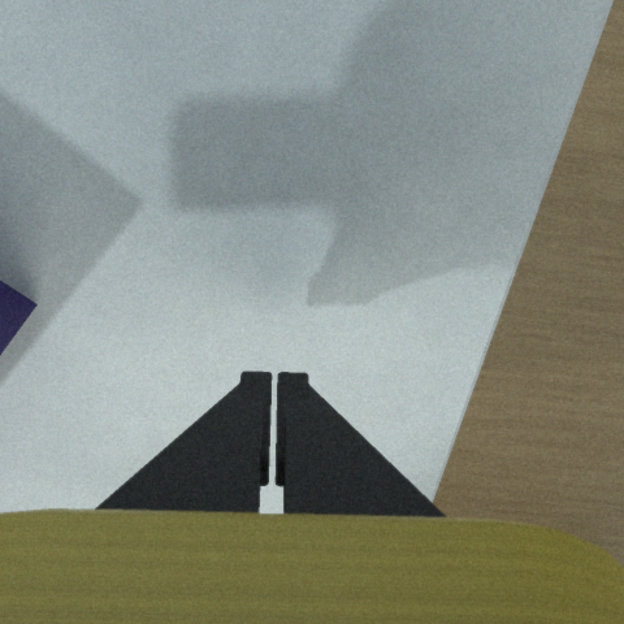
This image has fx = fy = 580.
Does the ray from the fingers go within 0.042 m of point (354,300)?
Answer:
Yes.
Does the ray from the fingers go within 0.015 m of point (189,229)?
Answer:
No.
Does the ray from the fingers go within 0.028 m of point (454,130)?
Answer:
No.
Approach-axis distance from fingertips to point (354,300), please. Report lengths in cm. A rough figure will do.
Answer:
2
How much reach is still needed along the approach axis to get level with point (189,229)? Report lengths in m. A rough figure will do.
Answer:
0.02
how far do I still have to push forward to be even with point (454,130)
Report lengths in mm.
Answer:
25
